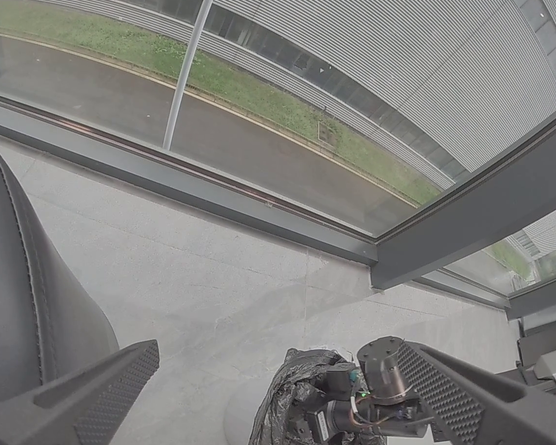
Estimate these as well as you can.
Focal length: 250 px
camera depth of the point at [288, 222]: 70.3 cm.
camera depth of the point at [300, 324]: 62.8 cm.
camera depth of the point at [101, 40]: 35.9 cm.
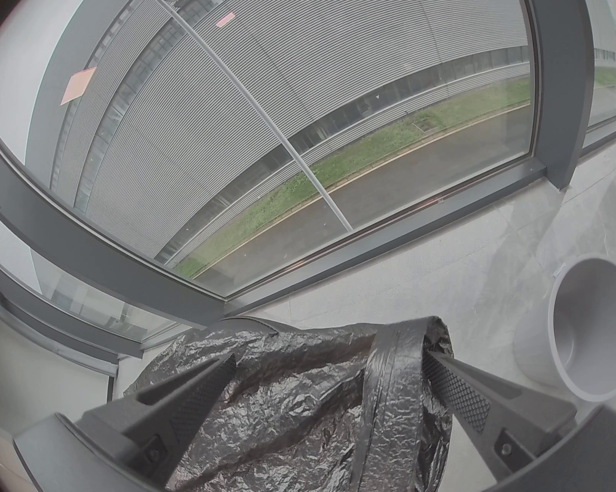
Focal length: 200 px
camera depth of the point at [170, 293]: 64.7 cm.
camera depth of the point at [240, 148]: 42.7 cm.
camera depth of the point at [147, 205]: 49.4 cm.
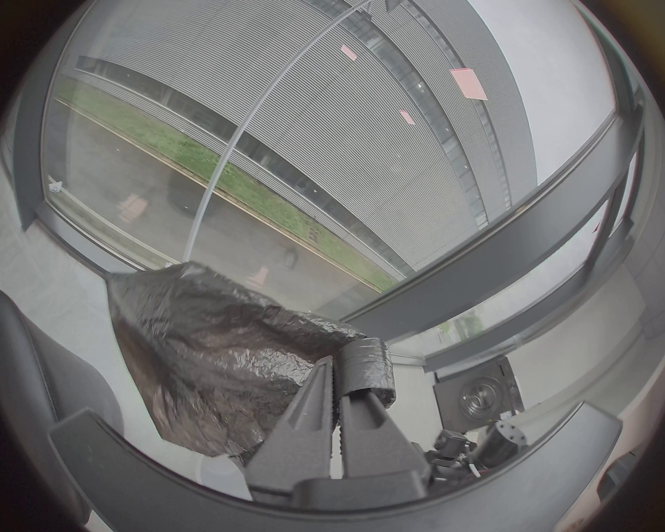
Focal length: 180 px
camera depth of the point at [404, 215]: 51.4 cm.
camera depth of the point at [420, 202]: 50.9 cm.
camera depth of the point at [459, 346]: 146.6 cm.
